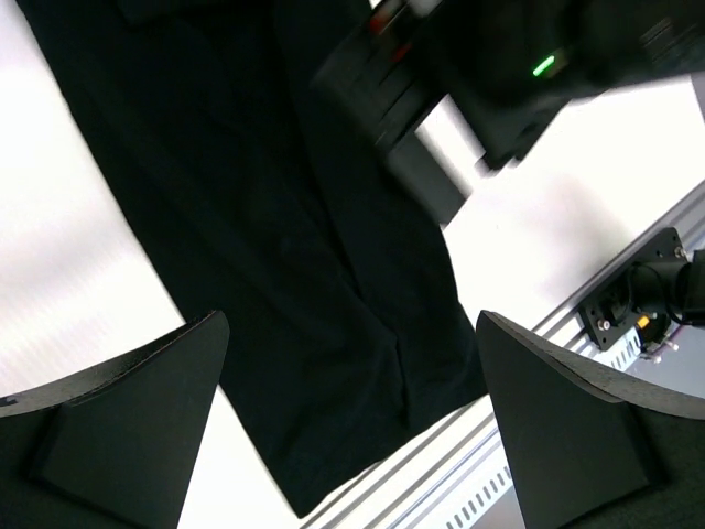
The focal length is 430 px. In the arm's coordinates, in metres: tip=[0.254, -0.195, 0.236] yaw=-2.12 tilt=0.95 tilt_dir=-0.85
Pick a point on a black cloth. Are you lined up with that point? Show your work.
Black cloth: pixel (266, 215)
Spot straight below the gripper: (253, 295)
Gap right in the picture ≈ 0.011 m
Gap up in the picture ≈ 0.065 m
Picture right, in the arm's axes = (cos(yaw), sin(yaw)) = (cos(-2.12), sin(-2.12)) = (-0.522, -0.853)
Picture up, in the arm's axes = (-sin(yaw), cos(yaw)) = (0.853, -0.522)
Move = gap right * picture right + gap up * picture up = 0.011 * (-0.522, -0.853) + 0.065 * (0.853, -0.522) = (0.050, -0.043) m
Goal = tip + move = (0.254, -0.195) + (0.050, -0.043) = (0.304, -0.238) m
Length of the move = sqrt(0.050^2 + (-0.043)^2) = 0.066 m
Lined up (within 0.02 m)? 0.066 >= 0.02, so no
